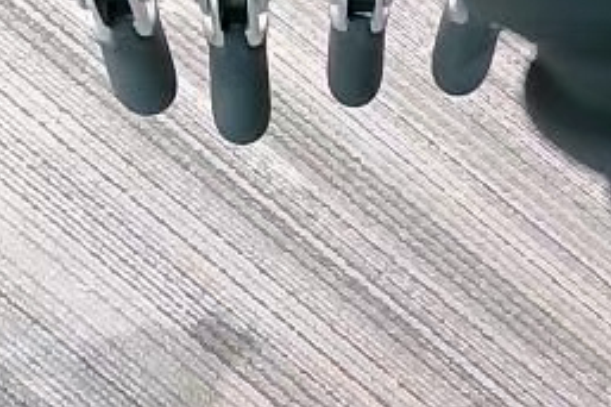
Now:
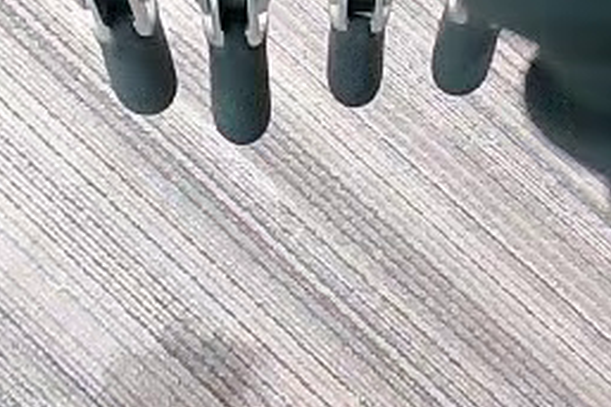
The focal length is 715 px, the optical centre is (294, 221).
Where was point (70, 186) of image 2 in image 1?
[87, 183]
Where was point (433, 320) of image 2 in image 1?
[464, 296]
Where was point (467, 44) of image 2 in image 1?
on the gripper
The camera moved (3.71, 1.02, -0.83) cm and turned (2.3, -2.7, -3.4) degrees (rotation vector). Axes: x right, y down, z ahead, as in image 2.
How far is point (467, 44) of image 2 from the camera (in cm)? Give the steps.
Same point in image 1: it moves with the camera, so can't triangulate
Depth by eye ≈ 15.1 cm
